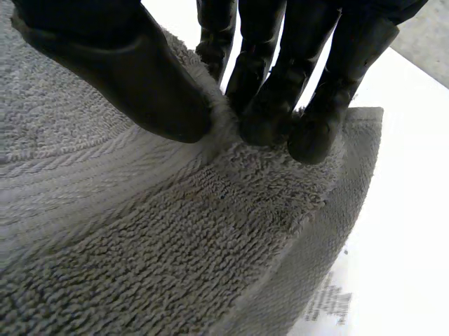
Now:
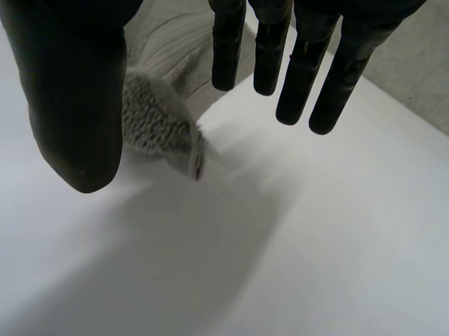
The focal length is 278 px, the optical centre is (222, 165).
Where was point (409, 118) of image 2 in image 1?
out of view
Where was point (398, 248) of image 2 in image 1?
out of view
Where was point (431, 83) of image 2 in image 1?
out of view
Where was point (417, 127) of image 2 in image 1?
out of view
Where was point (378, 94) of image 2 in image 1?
[418, 76]
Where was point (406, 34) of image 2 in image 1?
out of view
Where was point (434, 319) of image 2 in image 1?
out of view
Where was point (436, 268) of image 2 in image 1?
out of view
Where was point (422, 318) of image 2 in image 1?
out of view
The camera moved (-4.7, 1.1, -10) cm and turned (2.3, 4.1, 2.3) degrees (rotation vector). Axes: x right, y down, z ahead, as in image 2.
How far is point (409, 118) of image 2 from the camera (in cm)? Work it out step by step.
In image 1: out of view, so can't triangulate
Depth by eye ≈ 53.5 cm
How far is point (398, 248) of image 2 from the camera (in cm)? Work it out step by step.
In image 1: out of view, so can't triangulate
Depth by eye ≈ 24.8 cm
